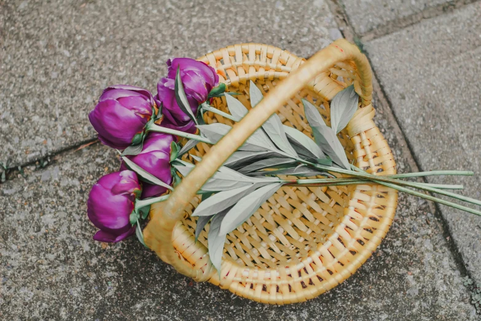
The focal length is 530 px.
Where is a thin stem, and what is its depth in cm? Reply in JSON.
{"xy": [432, 173], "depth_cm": 72.0}
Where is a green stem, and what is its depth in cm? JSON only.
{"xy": [354, 182], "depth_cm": 73.9}
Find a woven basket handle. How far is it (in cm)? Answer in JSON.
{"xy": [236, 140], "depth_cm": 58.2}
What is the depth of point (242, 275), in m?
0.783
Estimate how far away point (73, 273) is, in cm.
92.2
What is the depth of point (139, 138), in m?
0.678
